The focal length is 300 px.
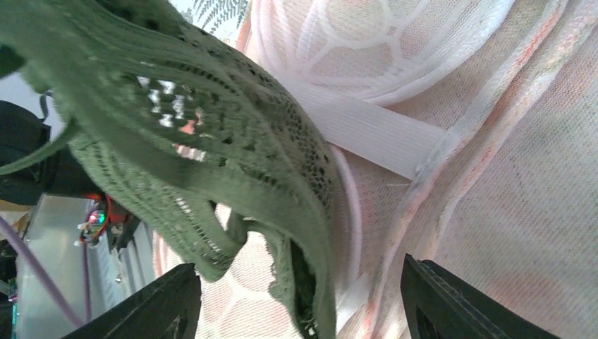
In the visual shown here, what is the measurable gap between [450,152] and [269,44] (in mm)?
144

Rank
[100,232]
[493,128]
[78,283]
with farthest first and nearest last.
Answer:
[78,283], [100,232], [493,128]

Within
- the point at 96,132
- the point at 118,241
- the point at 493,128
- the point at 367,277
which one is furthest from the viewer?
the point at 118,241

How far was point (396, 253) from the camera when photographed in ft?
0.444

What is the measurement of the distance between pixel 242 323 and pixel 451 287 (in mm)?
155

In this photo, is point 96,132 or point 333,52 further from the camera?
point 333,52

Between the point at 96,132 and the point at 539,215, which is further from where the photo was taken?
the point at 539,215

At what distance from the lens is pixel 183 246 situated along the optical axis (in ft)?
0.301

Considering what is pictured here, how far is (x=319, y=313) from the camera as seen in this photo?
0.107 meters

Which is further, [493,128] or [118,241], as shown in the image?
[118,241]

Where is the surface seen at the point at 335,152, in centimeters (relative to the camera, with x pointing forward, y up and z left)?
(16.1, 1.0, -1.9)

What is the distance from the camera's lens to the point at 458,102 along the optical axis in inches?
5.08

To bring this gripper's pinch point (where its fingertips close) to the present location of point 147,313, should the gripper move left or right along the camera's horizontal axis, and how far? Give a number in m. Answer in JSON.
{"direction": "left", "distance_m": 0.035}

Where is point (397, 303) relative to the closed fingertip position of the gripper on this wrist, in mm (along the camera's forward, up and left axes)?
(36, -23, -40)

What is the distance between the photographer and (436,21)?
0.462ft

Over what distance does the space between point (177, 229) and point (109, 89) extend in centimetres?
4.3

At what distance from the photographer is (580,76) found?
0.340 feet

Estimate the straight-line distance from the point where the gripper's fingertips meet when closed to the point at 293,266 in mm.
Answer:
8

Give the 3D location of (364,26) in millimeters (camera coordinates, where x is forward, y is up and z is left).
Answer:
(169, 81, -36)

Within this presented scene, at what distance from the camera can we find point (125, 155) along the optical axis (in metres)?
0.068

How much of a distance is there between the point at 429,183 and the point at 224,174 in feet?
0.302

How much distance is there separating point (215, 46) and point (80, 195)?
34.4 cm

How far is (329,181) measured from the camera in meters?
0.128

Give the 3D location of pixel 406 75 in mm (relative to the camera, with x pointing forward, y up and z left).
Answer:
(147, 47, -52)

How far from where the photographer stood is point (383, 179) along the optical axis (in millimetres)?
146

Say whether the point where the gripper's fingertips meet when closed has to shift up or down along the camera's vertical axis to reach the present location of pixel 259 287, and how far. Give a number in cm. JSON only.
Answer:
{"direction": "down", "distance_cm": 3.7}
